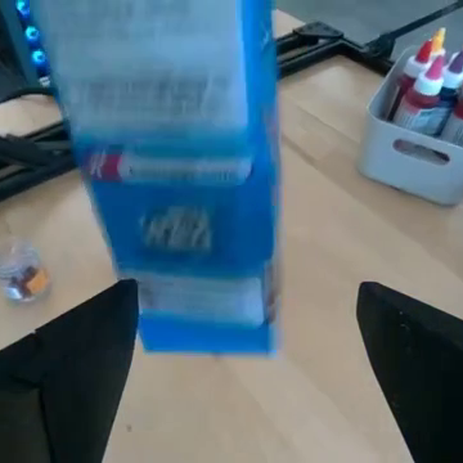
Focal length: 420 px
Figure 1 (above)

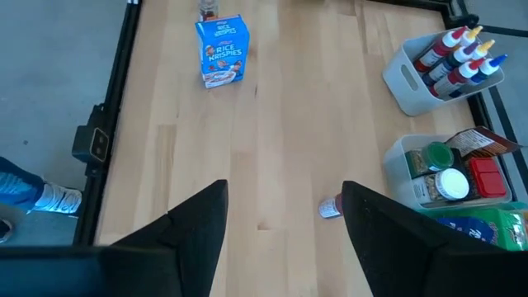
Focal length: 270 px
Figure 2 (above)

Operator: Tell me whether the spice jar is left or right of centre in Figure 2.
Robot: Right
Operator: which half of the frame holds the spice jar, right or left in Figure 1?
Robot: Left
